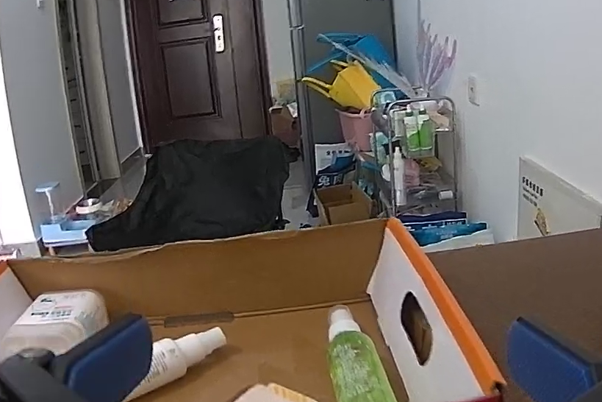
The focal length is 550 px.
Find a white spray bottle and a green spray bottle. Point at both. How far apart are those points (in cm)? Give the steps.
White spray bottle: at (184, 355), depth: about 35.1 cm
Green spray bottle: at (358, 367), depth: about 30.8 cm
Gap in the image plane: about 11.6 cm
Depth gap = 35.1 - 30.8 = 4.3 cm
Total distance = sqrt(gap in the image plane^2 + depth gap^2) = sqrt(11.6^2 + 4.3^2) = 12.4 cm
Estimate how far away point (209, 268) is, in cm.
42.1
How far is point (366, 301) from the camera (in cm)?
44.3
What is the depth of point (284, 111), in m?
4.24
